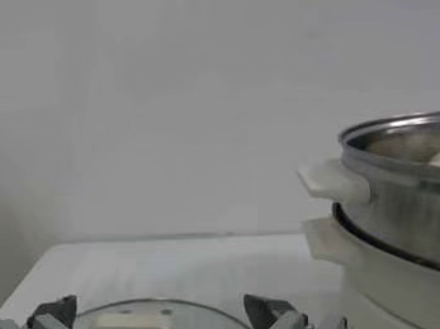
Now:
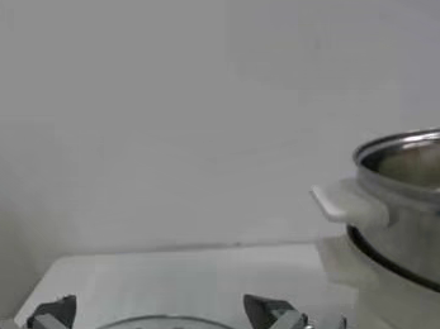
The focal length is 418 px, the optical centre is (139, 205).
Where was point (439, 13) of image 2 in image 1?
[431, 3]
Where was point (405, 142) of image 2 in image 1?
[391, 126]
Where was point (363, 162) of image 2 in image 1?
[348, 143]
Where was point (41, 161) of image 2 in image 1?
[35, 148]
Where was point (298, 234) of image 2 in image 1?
[290, 224]
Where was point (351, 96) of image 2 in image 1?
[344, 86]
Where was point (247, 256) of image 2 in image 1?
[239, 244]
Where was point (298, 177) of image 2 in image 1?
[291, 167]
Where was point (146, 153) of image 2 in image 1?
[140, 141]
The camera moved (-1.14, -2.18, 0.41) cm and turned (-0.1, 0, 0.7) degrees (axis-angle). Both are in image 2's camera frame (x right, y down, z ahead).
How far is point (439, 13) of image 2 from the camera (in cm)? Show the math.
Match in image 1: (431, 3)
Lens distortion: small
Without the rotation = (431, 3) rotated by (0.1, 0, -0.7) degrees = (429, -1)
Disparity in y = -1 - 13 = -14 px
Pixels from centre = -1 - 205 = -206 px
Depth = (focal length * move down - pixels from centre * move ahead) / disparity = (418 * (-2.18) - (-206) * 0.41) / (-14) = (-911.24 - (-84.46)) / (-14) = -826.78 / (-14) = 59.1 cm
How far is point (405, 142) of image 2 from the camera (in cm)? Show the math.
Match in image 1: (391, 126)
Lens distortion: small
Without the rotation = (391, 126) rotated by (0.1, 0, -0.7) degrees = (390, 122)
Disparity in y = 122 - 142 = -20 px
Pixels from centre = 122 - 205 = -83 px
Depth = (focal length * move down - pixels from centre * move ahead) / disparity = (418 * (-2.18) - (-83) * 0.41) / (-20) = (-911.24 - (-34.03)) / (-20) = -877.21 / (-20) = 43.9 cm
